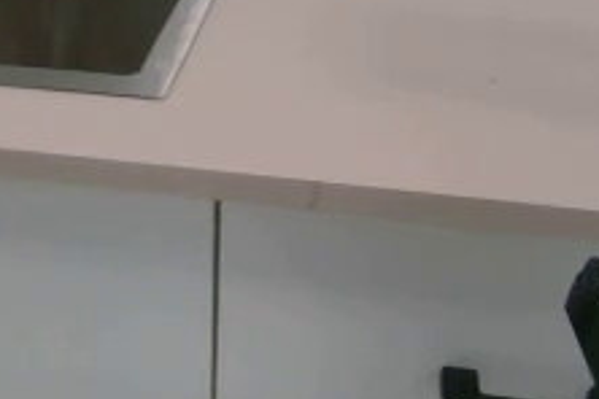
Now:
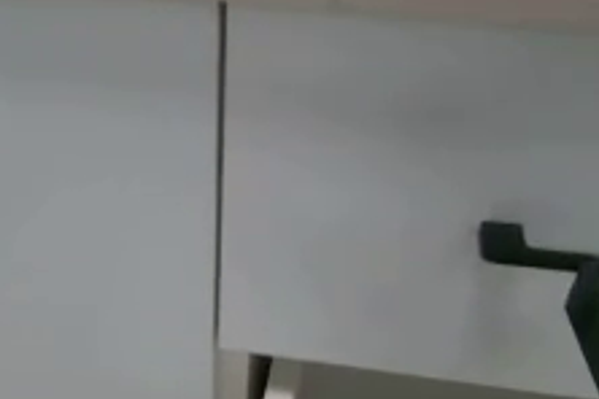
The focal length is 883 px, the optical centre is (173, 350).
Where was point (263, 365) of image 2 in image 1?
out of view
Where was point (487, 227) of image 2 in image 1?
[447, 372]
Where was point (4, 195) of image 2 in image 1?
[25, 331]
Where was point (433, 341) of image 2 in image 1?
out of view
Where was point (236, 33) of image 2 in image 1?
[229, 219]
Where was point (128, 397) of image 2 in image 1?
out of view
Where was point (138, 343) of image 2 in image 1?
out of view
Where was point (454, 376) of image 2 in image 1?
out of view
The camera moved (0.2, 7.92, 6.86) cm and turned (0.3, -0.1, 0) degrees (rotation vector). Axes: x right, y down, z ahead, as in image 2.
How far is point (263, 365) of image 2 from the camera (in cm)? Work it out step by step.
In image 1: out of view, so can't triangulate
Depth: about 58.7 cm
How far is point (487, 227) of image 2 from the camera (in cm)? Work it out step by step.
In image 1: (447, 372)
Lens distortion: small
Without the rotation = (447, 372) rotated by (-0.3, 0.1, 0) degrees = (449, 377)
Parallax in y = 377 - 227 = 150 px
Pixels from centre = 377 - 350 = 27 px
Depth = (focal length * move down - pixels from centre * move ahead) / parallax = (883 * 7.92 - 27 * 6.86) / 150 = (6993.36 - 185.22) / 150 = 6808.14 / 150 = 45.4 cm
